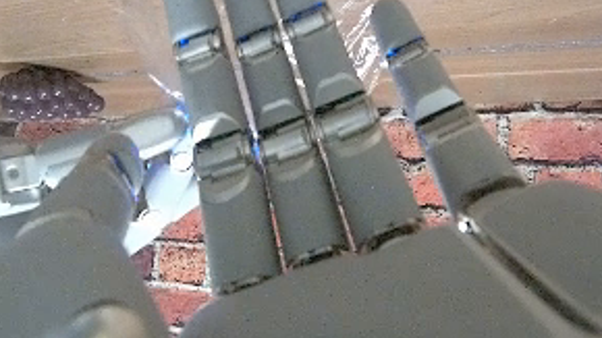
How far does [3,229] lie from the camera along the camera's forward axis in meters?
0.185

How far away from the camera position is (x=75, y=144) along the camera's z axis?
6.59 inches

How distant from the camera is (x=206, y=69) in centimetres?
11.9

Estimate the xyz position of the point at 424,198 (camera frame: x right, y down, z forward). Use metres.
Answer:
(0.180, 0.039, 0.723)

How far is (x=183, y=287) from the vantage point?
777 mm

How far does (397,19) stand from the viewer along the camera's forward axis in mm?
134

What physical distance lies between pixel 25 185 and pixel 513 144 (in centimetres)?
68.4

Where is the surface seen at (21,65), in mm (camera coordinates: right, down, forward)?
(-322, -110, 494)

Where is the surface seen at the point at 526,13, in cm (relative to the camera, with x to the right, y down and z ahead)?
(17.0, -11.1, 37.3)

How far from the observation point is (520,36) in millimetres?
425

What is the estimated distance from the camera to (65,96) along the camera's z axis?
0.509 m

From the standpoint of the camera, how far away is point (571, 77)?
0.562 m

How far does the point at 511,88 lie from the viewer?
0.611 meters
